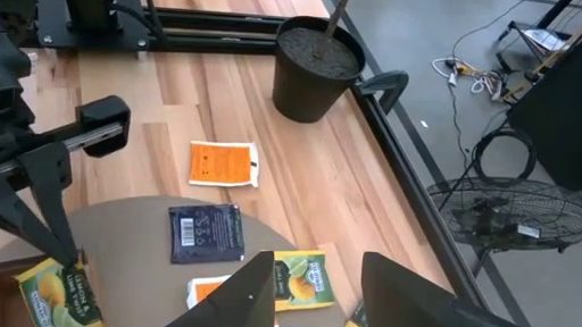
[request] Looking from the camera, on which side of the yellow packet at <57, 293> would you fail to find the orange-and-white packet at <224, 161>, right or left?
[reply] Left.
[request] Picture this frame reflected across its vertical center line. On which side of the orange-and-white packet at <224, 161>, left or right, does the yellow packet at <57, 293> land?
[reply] Right.
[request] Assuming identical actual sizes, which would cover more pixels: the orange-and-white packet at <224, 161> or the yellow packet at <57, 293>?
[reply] The yellow packet.
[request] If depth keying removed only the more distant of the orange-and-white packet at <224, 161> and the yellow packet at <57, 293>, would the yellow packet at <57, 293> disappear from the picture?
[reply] No.
